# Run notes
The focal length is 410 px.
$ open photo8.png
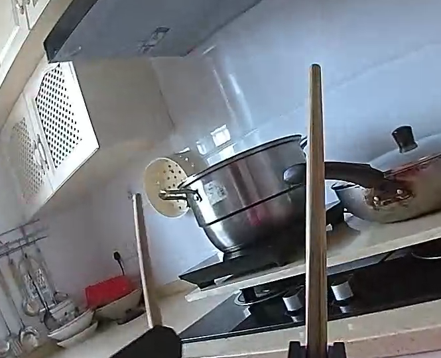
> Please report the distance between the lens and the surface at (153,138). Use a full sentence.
The camera sees the surface at (153,138) at a depth of 4.4 feet.
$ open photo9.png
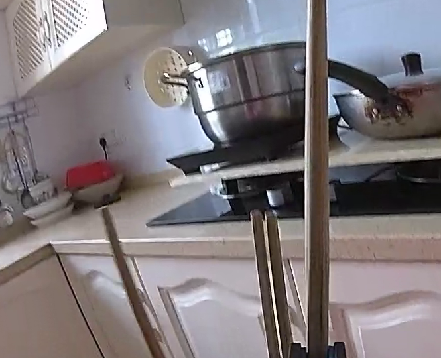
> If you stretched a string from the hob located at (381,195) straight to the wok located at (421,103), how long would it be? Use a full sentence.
The straight-line distance between the hob located at (381,195) and the wok located at (421,103) is 0.6 feet.
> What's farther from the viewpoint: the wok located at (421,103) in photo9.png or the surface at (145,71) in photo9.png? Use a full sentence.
Checking the wok located at (421,103) in photo9.png against the surface at (145,71) in photo9.png, the farther from the camera turns out to be the surface at (145,71) in photo9.png.
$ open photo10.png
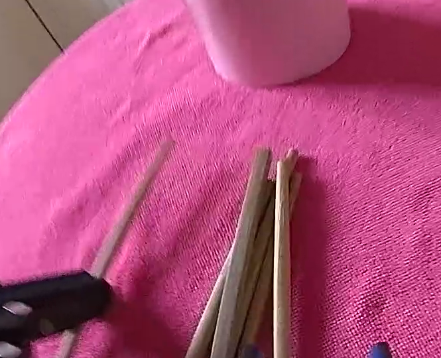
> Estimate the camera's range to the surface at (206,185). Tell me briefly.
The scene depth at the surface at (206,185) is 0.6 feet.
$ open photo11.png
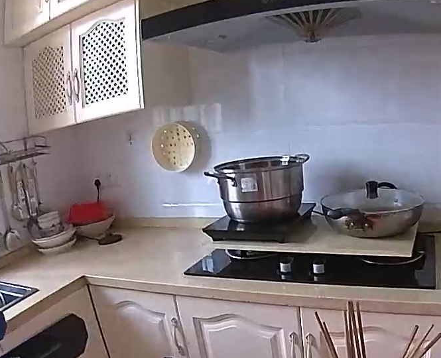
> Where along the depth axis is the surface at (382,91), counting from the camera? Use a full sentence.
Looking through the camera, the surface at (382,91) is about 4.5 feet away.
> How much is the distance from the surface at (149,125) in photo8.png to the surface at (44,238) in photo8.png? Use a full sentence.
The direct distance between the surface at (149,125) in photo8.png and the surface at (44,238) in photo8.png works out to 2.5 feet.
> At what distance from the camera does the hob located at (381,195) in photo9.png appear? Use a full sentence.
The camera is separated from the hob located at (381,195) in photo9.png by 2.1 feet.
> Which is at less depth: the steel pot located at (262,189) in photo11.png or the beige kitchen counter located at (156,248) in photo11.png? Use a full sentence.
Looking at the steel pot located at (262,189) in photo11.png and the beige kitchen counter located at (156,248) in photo11.png, what sits nearer the lens is the steel pot.
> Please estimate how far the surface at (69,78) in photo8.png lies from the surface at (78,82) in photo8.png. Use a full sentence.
The distance from the surface at (69,78) in photo8.png to the surface at (78,82) in photo8.png is 0.2 feet.
